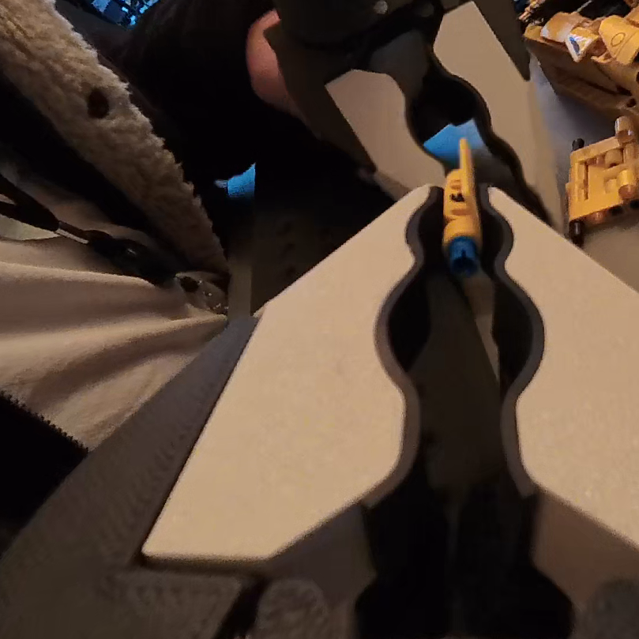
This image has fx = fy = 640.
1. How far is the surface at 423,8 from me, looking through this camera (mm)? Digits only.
239
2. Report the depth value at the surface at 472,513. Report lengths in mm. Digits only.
183
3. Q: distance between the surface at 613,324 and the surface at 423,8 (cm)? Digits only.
19.7
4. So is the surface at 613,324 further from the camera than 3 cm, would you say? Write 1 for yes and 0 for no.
1
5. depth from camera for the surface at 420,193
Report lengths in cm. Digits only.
12.3
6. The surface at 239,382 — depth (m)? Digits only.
0.090
